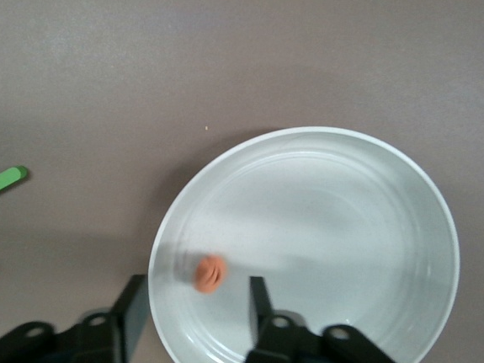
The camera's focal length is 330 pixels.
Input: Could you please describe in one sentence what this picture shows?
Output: A round white plate with a small orange object on it sits on a greyish-brown surface, with black gripper fingers at the bottom and the tip of a green object at the left edge.
Input: gripper axis vs the beige plate at (353, 216): inside 50 millimeters? Yes or no?
Output: no
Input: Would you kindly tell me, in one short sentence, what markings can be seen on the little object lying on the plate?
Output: It has dark, curved grooves on its surface.
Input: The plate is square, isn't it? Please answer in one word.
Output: Round.
Input: Distance the end effector must still advance to draw even with the beige plate at (353, 216)?
Output: approximately 60 millimeters
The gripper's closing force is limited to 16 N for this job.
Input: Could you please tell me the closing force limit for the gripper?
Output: 16 N
